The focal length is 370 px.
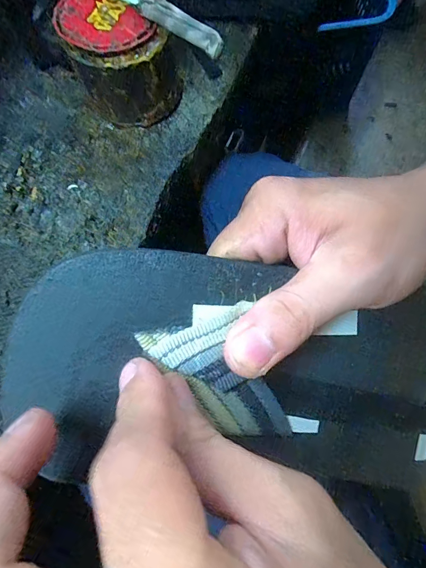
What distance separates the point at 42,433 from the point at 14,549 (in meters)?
0.031

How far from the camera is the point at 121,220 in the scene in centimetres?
40.5

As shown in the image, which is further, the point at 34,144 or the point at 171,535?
the point at 34,144

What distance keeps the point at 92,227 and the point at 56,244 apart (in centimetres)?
4.2

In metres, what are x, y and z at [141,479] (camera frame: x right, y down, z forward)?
(-0.016, 0.045, 0.087)

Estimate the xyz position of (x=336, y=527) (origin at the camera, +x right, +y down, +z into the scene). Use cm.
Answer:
(3.4, 6.7, 10.5)

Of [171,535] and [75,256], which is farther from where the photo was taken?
[75,256]

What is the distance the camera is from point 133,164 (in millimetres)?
420

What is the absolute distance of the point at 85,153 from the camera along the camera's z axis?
1.399ft

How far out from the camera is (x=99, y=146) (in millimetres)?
427

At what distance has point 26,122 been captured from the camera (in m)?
0.440

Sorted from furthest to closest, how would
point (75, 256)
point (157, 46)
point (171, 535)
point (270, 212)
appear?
point (75, 256) > point (157, 46) > point (270, 212) > point (171, 535)

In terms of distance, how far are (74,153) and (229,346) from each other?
37.2cm

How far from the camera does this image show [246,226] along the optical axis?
0.157 m

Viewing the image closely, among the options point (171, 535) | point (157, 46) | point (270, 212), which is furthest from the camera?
point (157, 46)

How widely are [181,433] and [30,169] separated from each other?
395 mm

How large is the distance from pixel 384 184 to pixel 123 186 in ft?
1.016

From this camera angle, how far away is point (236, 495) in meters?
0.109

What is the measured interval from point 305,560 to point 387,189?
0.141 meters

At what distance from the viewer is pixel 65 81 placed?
45.2cm

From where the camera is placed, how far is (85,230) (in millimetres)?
401

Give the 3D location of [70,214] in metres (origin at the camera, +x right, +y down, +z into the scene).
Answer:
(-0.154, -0.076, 0.406)

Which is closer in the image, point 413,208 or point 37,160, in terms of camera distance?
point 413,208
